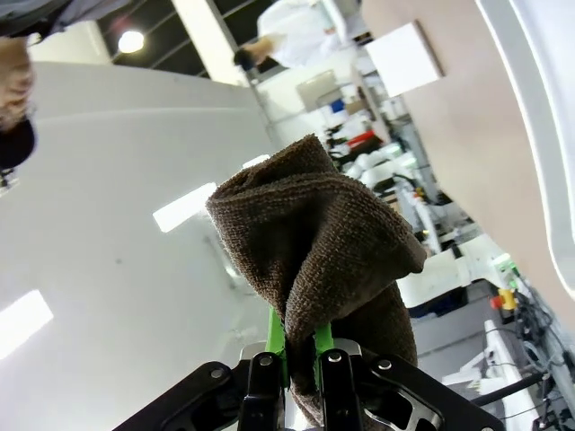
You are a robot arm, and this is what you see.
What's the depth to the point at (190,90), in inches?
144.4

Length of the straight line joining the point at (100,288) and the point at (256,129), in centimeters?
407.5

